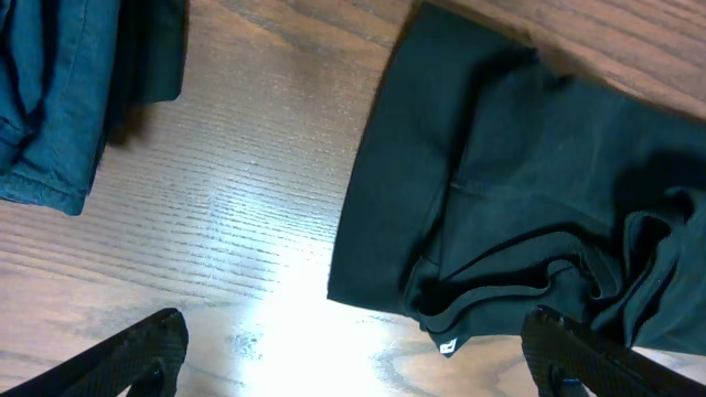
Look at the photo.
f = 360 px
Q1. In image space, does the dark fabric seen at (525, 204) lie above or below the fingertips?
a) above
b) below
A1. a

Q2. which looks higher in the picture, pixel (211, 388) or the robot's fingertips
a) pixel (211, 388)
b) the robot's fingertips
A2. b

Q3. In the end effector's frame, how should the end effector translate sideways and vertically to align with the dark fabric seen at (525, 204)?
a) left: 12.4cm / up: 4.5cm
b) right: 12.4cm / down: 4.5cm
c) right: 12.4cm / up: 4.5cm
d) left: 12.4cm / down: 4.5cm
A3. b

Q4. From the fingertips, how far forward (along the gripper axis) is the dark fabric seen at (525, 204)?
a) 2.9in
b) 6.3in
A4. b

